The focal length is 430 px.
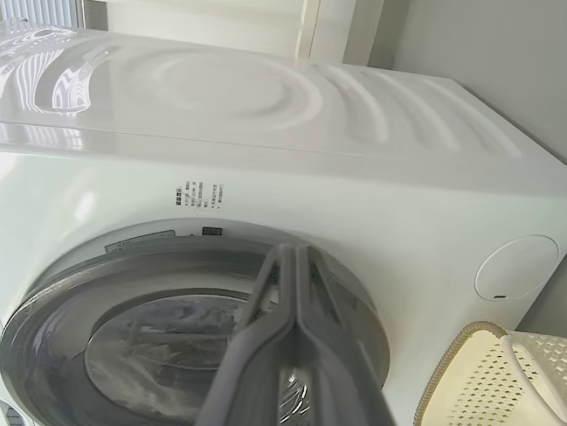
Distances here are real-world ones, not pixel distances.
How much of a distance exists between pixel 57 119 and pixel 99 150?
0.071 meters

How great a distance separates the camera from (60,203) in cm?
39.6

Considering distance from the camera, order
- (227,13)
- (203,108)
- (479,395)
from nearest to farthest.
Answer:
(203,108) → (479,395) → (227,13)

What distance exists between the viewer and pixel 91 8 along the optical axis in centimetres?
100.4

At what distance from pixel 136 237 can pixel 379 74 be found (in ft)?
1.585

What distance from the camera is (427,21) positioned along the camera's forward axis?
93.5 cm

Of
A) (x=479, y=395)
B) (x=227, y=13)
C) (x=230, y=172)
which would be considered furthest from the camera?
(x=227, y=13)

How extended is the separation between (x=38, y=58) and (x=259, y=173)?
0.351 m

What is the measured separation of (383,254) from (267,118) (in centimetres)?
20.0

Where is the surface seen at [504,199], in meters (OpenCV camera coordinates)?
(0.229, -0.014, 0.440)

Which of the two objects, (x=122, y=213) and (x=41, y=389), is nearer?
(x=122, y=213)

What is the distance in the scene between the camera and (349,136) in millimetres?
478

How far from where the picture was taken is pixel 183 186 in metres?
0.399

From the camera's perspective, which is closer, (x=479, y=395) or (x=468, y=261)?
(x=468, y=261)

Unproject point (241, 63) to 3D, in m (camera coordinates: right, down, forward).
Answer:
(-0.061, -0.221, 0.616)

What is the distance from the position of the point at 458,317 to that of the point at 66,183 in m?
0.478

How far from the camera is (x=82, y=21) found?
39.98 inches

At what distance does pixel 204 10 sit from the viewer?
1.040m

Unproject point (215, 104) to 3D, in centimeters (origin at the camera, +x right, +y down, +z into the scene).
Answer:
(-7.9, -12.7, 49.0)

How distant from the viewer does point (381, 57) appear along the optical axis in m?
1.057

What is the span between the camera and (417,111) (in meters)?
0.577

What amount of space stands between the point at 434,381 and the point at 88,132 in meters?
0.517
